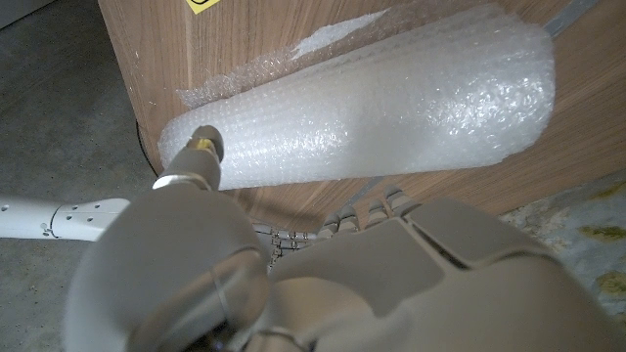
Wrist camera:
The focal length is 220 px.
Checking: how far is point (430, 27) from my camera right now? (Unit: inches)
7.9 inches, roughly.
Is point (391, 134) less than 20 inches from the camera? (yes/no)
yes
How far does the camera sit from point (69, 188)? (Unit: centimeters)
Point (69, 188) sits about 86.4 centimeters away.
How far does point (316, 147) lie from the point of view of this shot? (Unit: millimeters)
The camera is 238 millimeters from point (316, 147).
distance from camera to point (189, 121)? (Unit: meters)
It's 0.324 meters away.
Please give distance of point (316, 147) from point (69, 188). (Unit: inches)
Around 45.0 inches, point to point.
